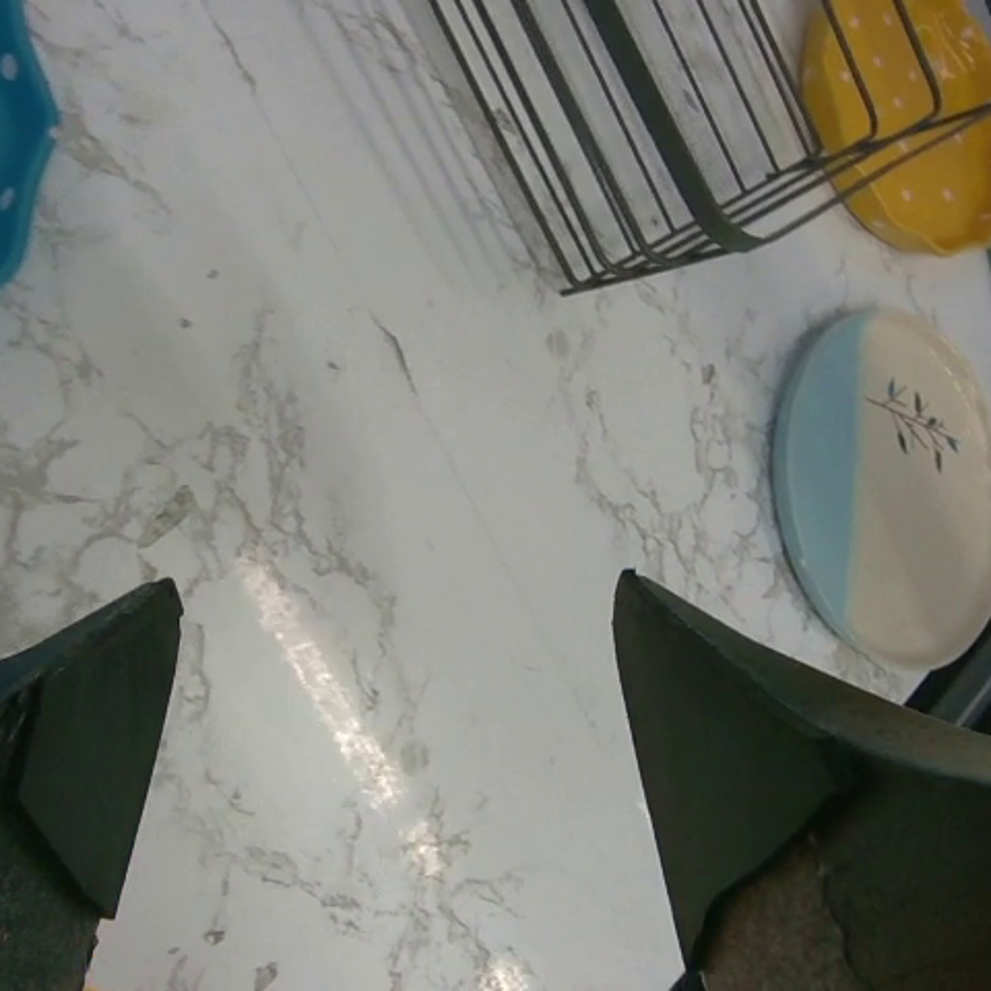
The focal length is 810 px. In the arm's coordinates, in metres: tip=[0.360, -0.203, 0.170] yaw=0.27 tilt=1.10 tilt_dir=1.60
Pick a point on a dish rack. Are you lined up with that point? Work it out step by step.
Dish rack: pixel (603, 166)
Spot straight below the gripper: (212, 617)
Error right in the image: about 0.182 m
Error up in the image: about 0.219 m
Image right, in the arm's axes = (cos(yaw), sin(yaw)) = (cos(0.27), sin(0.27)) = (0.964, 0.267)
Image up, in the arm's axes = (-sin(yaw), cos(yaw)) = (-0.267, 0.964)
Move = error right * image right + error up * image up = 0.182 * (0.964, 0.267) + 0.219 * (-0.267, 0.964) = (0.117, 0.260) m
New position = tip + move = (0.360, -0.203) + (0.117, 0.260) = (0.477, 0.057) m
Length of the move = sqrt(0.117^2 + 0.260^2) = 0.285 m
Lined up (within 0.02 m)? 0.285 >= 0.02, so no
